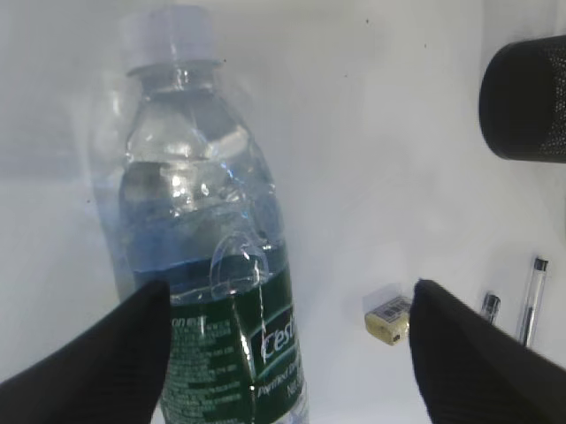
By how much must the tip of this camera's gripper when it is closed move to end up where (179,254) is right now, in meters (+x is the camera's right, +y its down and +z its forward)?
(-0.037, -0.012, 0.026)

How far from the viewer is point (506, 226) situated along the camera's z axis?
325 mm

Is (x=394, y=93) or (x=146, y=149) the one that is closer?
(x=146, y=149)

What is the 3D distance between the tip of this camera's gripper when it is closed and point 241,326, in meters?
0.036

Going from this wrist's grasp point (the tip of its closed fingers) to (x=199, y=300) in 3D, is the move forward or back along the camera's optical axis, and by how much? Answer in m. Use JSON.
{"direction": "forward", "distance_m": 0.026}

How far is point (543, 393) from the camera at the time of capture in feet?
0.224

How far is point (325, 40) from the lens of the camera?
8.66 inches

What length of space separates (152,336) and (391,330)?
174 millimetres

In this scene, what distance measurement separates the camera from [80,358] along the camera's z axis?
0.264 ft

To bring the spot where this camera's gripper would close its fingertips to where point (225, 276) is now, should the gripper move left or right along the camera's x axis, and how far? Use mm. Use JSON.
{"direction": "left", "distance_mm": 22}

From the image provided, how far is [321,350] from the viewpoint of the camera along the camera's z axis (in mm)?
245

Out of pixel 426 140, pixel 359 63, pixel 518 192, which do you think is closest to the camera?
pixel 359 63

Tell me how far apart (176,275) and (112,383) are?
6.4 cm

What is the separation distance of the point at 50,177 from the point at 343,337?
175 mm

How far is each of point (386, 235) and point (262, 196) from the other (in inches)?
5.01

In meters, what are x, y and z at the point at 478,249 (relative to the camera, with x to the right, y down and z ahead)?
(0.138, 0.037, 0.310)

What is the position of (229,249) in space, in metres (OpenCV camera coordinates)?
(-0.018, 0.018, 0.149)

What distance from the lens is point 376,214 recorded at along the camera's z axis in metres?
0.254

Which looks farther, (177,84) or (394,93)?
(394,93)

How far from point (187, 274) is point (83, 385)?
7.4cm

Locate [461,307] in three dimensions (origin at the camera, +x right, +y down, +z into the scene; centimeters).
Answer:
(4.1, 2.5, 10.1)

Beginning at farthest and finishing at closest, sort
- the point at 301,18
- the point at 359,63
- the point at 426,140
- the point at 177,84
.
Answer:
the point at 426,140 > the point at 359,63 > the point at 301,18 > the point at 177,84

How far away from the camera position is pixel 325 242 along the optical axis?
0.237 metres

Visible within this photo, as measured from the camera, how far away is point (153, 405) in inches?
4.20

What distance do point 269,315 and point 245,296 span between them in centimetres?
1.3

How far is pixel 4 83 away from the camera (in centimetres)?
15.2
